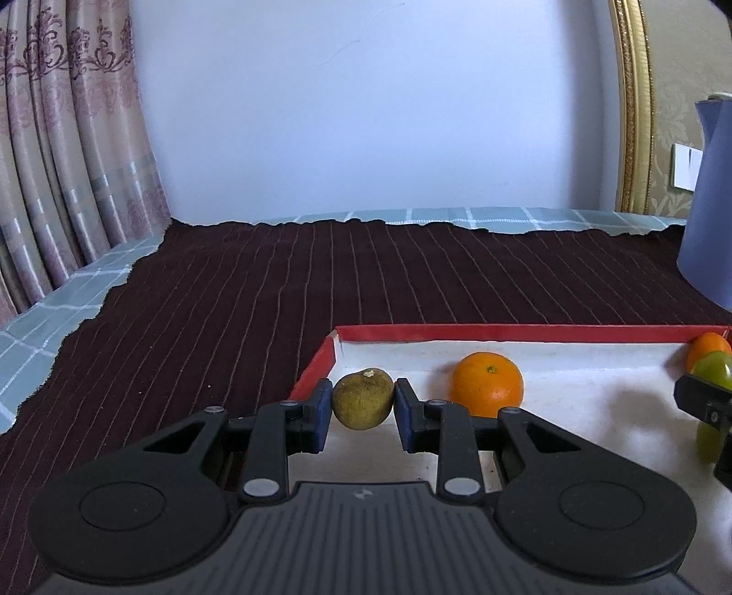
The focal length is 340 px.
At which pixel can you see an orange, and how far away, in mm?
[486, 384], 160 mm

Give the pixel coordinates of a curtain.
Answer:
(60, 160)

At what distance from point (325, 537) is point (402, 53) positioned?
75.2cm

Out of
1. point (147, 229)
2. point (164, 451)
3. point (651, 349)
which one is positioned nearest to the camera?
point (164, 451)

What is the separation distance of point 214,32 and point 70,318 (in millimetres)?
736

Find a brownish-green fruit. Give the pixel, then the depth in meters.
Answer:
[363, 404], 0.132 meters

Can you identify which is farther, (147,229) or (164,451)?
(147,229)

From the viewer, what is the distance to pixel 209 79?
668 millimetres

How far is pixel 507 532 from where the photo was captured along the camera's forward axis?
45 mm

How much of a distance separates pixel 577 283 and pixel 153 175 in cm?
109.2

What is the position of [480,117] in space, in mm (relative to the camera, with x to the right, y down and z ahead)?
(239, -380, 592)

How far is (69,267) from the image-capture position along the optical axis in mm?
579

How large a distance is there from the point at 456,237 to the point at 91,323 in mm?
451

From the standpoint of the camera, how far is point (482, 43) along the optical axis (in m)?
0.498

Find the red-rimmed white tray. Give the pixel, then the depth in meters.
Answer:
[503, 332], 0.192 meters

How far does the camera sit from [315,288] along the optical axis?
32.3 cm

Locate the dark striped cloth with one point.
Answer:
[320,274]

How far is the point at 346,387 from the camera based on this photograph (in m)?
0.138

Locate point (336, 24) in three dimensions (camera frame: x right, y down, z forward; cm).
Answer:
(-5.6, -59.2, 54.3)

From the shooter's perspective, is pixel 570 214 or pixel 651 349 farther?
pixel 570 214

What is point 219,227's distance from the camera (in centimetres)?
53.6

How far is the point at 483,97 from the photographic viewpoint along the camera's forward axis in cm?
56.5
